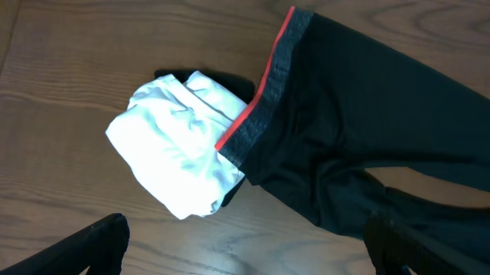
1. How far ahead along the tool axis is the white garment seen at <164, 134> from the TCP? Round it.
0.27 metres
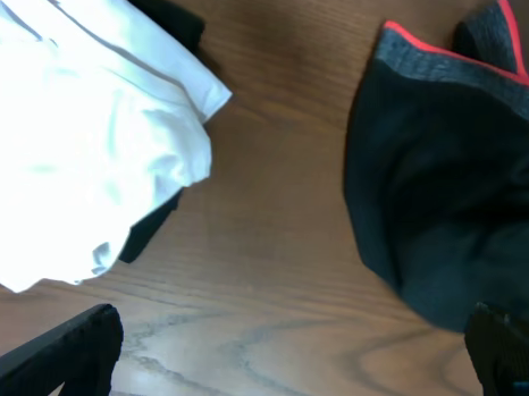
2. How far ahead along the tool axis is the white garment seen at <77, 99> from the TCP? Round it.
0.18 metres
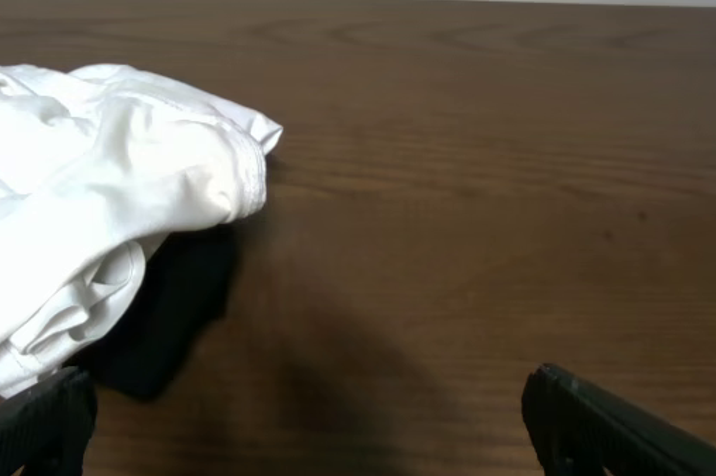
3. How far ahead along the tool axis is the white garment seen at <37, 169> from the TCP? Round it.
0.13 metres
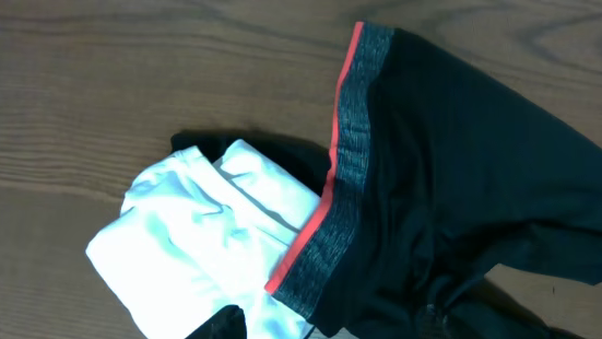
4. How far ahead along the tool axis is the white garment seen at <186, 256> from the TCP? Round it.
0.20 metres
